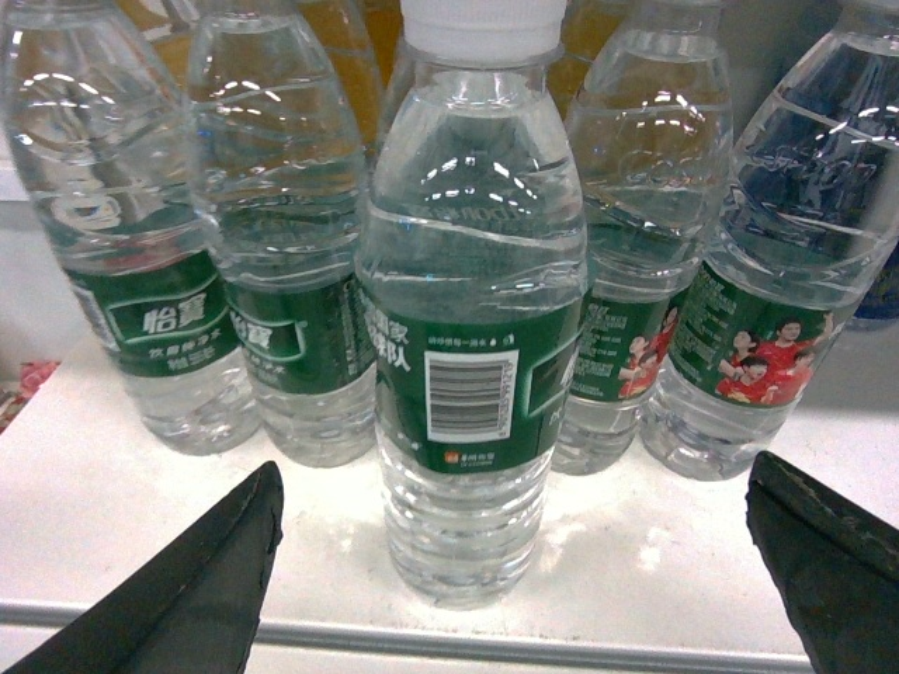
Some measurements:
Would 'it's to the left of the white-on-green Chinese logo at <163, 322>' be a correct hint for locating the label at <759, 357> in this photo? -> no
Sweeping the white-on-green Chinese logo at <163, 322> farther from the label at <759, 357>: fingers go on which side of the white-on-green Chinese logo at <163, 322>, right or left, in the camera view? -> right
